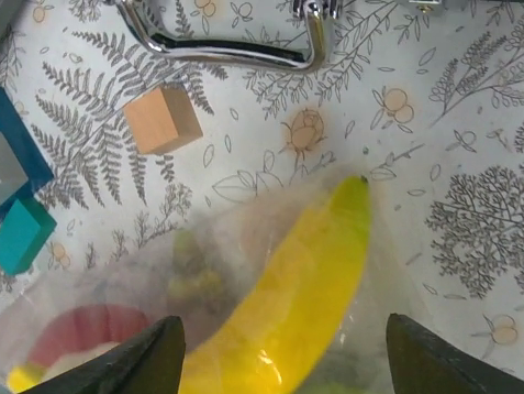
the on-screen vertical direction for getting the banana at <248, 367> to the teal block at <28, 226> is up
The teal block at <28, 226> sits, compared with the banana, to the left in the photo.
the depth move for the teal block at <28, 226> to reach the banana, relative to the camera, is closer
